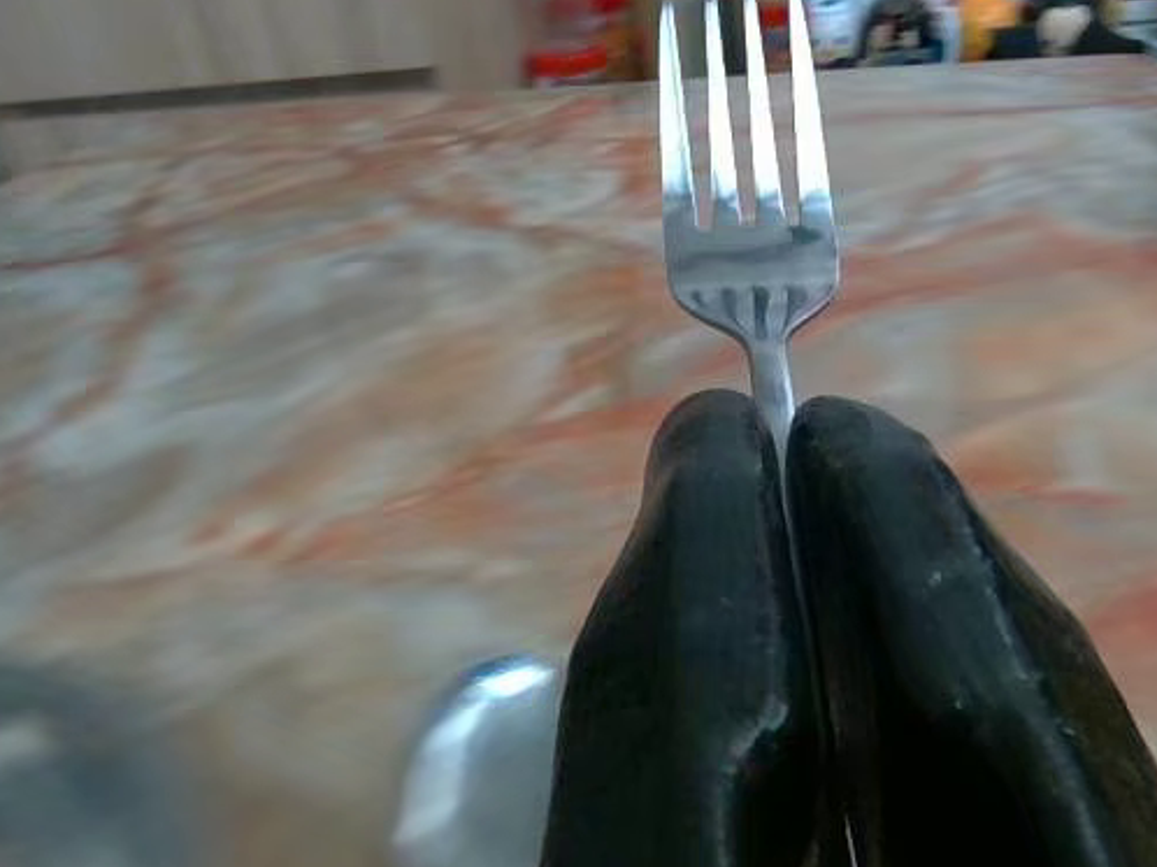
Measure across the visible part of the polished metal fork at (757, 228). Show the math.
Physical size ≈ 2.3 cm
Edge pixels: (666, 236), (835, 222)
Size in pixels = √((835 − 666)² + (236 − 222)²) = 170 px
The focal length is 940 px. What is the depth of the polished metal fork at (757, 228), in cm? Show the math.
Distance = focal length × physical size / size in pixels = 940 × 2.3 / 170 = 12.7 cm
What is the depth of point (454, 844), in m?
0.194
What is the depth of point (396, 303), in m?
0.455
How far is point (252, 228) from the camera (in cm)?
57.1
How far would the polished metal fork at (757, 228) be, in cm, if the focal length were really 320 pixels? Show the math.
Distance = focal length × physical size / size in pixels = 320 × 2.3 / 170 = 4.3 cm
